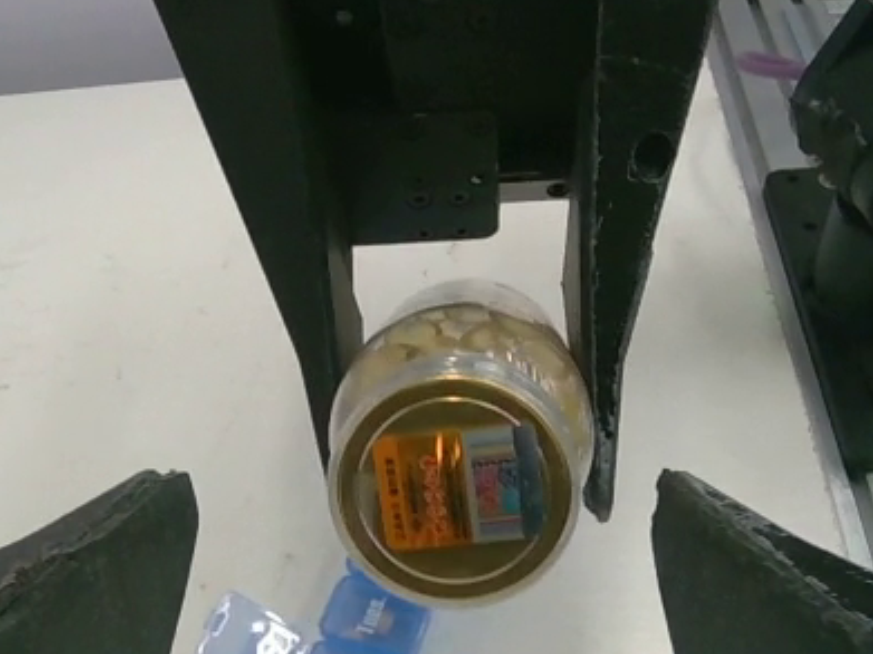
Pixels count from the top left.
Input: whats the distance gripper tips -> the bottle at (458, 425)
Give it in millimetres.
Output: 21 millimetres, roughly.
